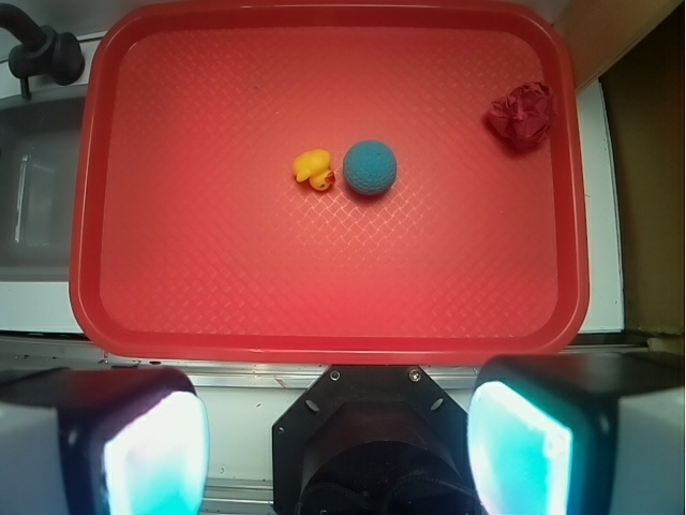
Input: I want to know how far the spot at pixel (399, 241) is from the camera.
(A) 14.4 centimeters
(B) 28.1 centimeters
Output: B
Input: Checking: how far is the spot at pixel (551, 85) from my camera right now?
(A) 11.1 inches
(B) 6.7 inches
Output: A
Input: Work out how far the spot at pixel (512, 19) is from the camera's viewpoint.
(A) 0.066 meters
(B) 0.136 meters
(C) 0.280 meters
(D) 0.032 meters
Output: C
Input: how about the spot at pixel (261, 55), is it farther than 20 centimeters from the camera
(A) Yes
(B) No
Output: A
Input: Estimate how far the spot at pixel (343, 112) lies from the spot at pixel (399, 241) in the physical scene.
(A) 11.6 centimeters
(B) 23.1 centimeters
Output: A
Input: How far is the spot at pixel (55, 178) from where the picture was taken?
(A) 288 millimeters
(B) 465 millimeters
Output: A
